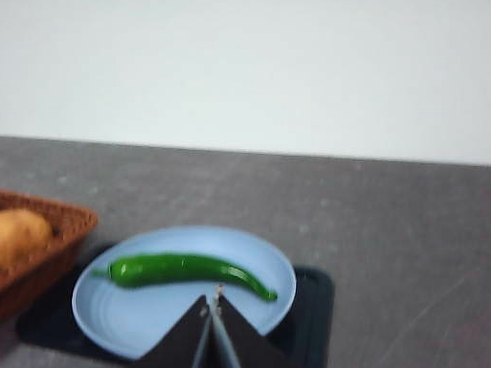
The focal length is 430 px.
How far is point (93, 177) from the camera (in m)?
0.708
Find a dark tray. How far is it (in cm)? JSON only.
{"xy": [47, 325], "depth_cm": 38.6}
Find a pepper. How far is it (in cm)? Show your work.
Location: (162, 268)
Edges: (108, 265), (258, 280)
Apparent size = √((258 - 108)² + (280 - 265)²) = 151 px
True size ≈ 14.4 cm
Depth = focal length × true size / apparent size = 430 × 14.4 / 151 = 41.0 cm
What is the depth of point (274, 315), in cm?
35.6
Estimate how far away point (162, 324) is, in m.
0.377
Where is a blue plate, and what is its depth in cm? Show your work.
Location: (125, 320)
Edges: (73, 308), (291, 266)
Apparent size = √((291 - 73)² + (308 - 266)²) = 222 px
True size ≈ 19.4 cm
Depth = focal length × true size / apparent size = 430 × 19.4 / 222 = 37.6 cm
